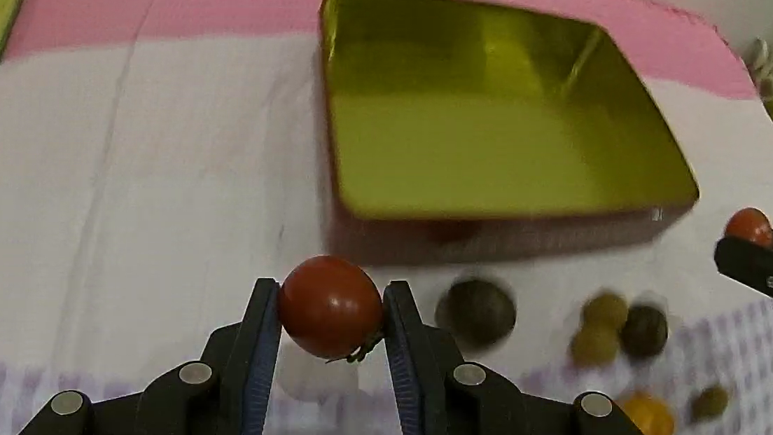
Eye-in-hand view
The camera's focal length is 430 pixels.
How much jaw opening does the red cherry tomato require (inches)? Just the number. 1.2
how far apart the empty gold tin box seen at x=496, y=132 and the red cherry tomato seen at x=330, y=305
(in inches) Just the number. 8.2
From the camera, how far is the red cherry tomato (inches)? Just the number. 4.1
